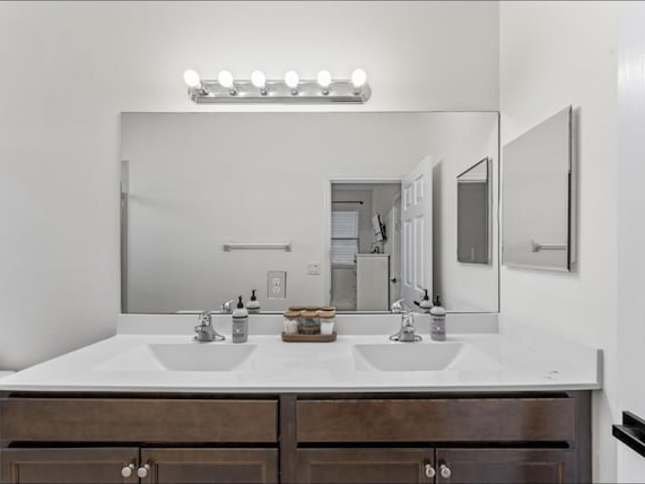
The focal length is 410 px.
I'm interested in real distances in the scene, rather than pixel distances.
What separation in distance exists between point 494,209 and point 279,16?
125 centimetres

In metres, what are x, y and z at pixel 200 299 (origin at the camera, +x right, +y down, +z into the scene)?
(-0.52, 0.24, 1.77)

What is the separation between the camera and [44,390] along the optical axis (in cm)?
115

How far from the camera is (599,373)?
1.07 meters

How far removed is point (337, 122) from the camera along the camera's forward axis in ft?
5.79

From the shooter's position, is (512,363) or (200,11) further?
(200,11)

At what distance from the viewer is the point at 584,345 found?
111cm

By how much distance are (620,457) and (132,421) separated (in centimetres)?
115

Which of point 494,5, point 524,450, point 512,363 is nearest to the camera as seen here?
point 524,450

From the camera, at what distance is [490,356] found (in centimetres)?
142

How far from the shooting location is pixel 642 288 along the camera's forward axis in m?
0.65

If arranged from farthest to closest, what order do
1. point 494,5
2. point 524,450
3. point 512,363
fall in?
point 494,5 > point 512,363 > point 524,450

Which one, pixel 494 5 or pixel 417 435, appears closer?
pixel 417 435

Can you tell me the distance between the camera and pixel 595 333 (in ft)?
3.52

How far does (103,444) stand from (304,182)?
3.78ft

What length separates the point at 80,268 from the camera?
1761 mm

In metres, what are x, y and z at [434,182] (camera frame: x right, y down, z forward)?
(0.48, -0.25, 1.73)

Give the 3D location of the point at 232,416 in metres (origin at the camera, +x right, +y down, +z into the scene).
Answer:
(-0.25, 0.48, 1.13)

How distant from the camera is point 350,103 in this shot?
1766 millimetres

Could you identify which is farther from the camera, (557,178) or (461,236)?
(461,236)

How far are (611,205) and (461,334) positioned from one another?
860 mm

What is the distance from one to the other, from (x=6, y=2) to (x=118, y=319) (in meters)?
1.41

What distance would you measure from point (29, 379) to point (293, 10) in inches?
65.6
